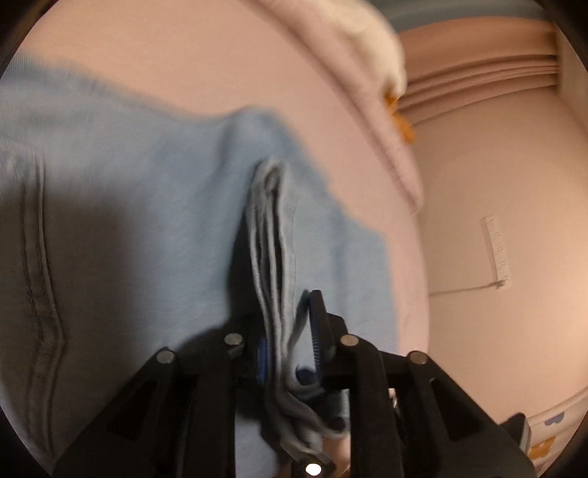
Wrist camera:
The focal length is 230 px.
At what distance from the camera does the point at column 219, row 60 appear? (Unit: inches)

6.0 inches.

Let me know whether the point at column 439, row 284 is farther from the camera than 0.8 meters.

Yes.

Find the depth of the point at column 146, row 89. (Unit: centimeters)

9.4 centimeters.

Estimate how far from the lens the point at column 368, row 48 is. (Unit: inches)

15.7 inches.

